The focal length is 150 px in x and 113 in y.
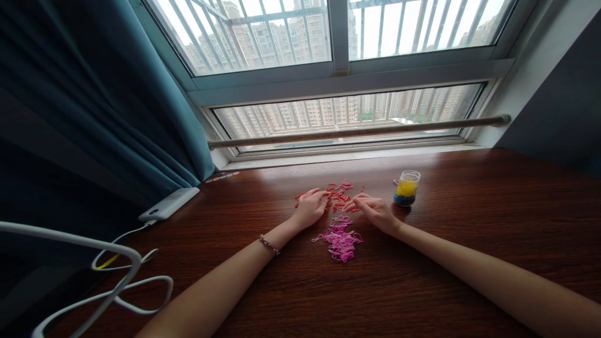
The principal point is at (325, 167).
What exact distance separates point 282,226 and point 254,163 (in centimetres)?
50.3

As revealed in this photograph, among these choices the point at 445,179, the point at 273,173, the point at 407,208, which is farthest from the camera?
the point at 273,173

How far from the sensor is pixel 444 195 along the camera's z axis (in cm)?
38.7

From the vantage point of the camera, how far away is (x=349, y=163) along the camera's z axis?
0.61 m

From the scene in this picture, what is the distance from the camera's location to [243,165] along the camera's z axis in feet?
2.26

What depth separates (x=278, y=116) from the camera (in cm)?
161.1

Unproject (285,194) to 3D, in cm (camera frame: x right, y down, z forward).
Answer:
(-12.7, 11.5, 46.7)

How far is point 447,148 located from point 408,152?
0.18 m

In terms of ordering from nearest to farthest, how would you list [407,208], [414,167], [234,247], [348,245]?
[348,245] → [234,247] → [407,208] → [414,167]

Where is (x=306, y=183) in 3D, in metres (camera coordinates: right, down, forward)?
(-0.068, 0.076, 0.509)

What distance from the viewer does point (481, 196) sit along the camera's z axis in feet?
1.21

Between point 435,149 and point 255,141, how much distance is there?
77.9 centimetres

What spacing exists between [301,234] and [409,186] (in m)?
0.27

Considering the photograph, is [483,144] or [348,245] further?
[483,144]

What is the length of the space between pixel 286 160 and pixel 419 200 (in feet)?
1.80

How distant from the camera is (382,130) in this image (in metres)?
0.57

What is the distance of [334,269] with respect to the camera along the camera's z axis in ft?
0.83

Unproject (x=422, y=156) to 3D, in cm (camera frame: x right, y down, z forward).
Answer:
(40.5, -5.8, 61.4)

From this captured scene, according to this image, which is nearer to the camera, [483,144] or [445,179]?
[445,179]

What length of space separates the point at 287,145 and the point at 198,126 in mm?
351

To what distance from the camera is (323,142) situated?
29.07 inches

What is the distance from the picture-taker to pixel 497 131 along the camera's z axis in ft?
1.89
